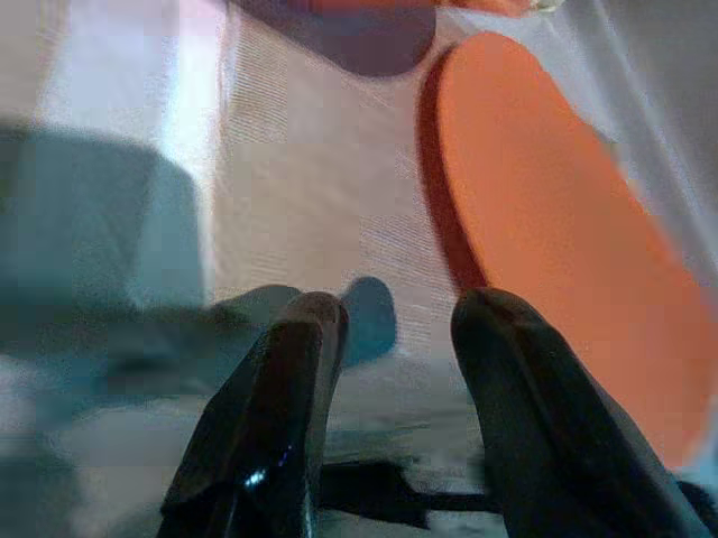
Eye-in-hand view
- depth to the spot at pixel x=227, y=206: 11.9 centimeters
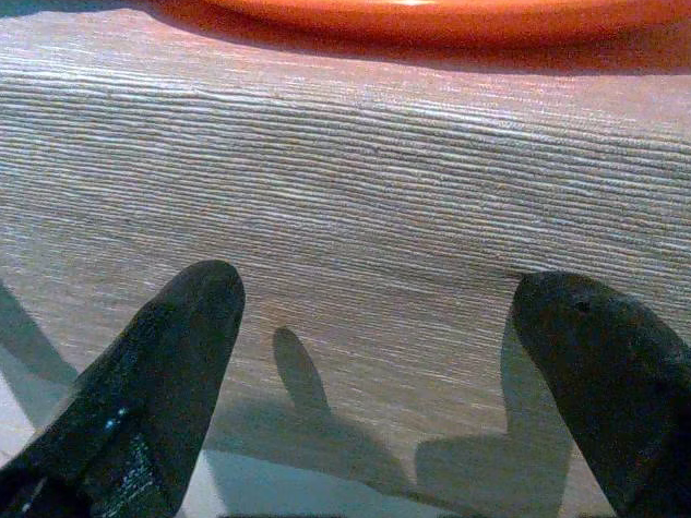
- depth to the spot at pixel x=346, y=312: 12.2 centimeters
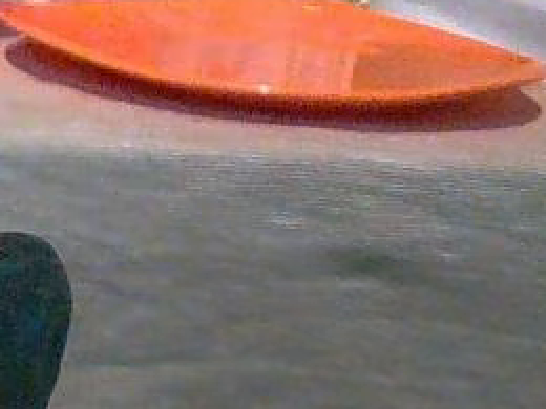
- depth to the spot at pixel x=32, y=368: 8.7 centimeters
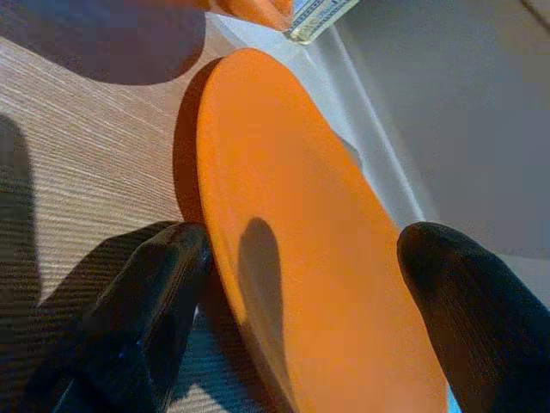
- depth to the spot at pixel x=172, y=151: 12.1 centimeters
